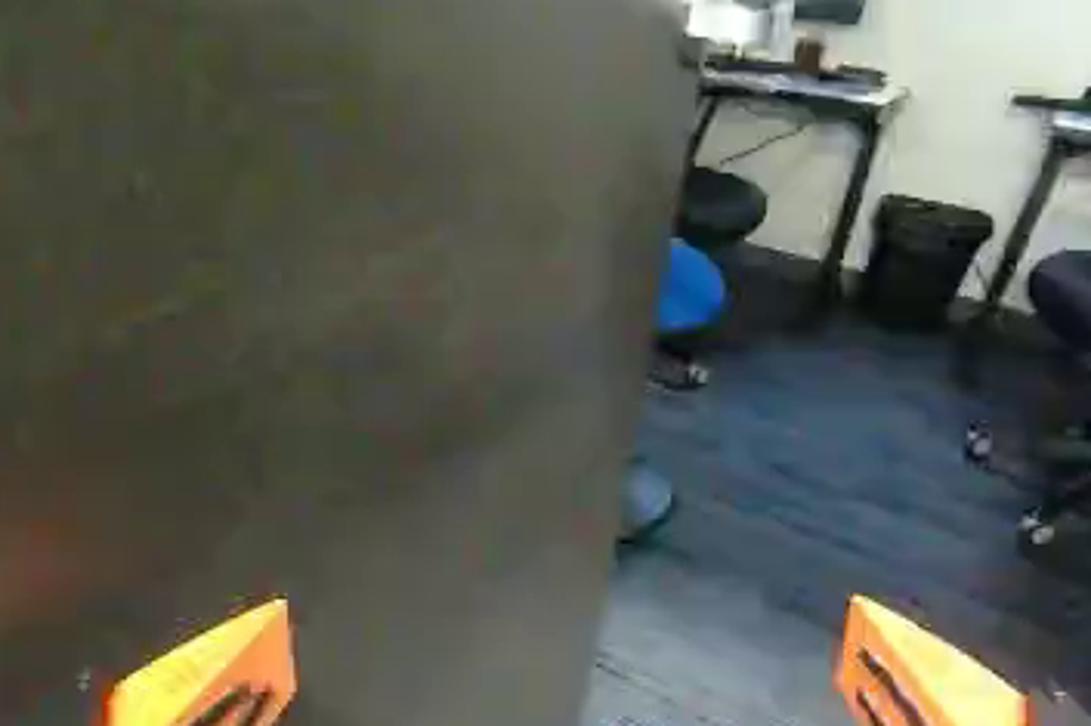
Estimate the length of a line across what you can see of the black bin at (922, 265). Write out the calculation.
Physical span ≈ 32.4 cm
Endpoints: (873, 254), (967, 276)
Span in the image = √((967 - 873)² + (276 - 254)²) = 97 px
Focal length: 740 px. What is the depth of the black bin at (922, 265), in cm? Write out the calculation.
Depth = focal length × physical span / span in the image = 740 × 32.4 / 97 = 247.2 cm
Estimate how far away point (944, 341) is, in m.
2.59
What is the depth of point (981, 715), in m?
0.13
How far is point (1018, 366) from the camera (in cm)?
246.1
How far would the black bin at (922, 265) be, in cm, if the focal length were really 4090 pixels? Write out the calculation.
Depth = focal length × physical span / span in the image = 4090 × 32.4 / 97 = 1366.1 cm
